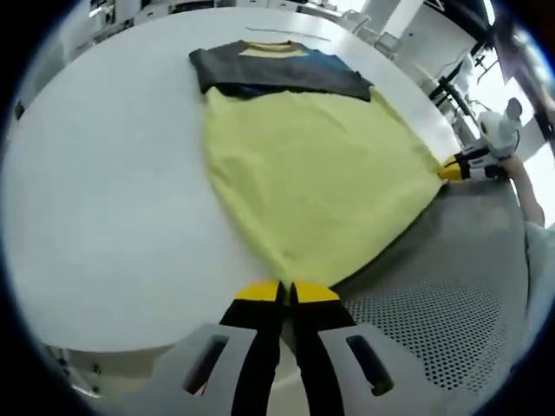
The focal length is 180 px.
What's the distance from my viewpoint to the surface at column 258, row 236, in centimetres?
13.9
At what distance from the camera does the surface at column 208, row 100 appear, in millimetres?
171
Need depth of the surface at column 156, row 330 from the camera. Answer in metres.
0.089
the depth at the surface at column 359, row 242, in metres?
0.158
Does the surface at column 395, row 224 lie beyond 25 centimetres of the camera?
No.
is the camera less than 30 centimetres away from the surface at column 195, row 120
Yes.
